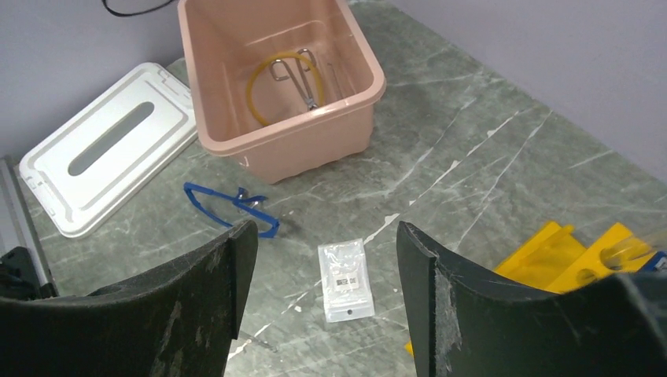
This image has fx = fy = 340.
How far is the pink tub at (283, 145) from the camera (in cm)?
39.5
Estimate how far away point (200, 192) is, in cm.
51.2
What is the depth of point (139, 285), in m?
0.081
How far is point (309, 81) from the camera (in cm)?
57.0
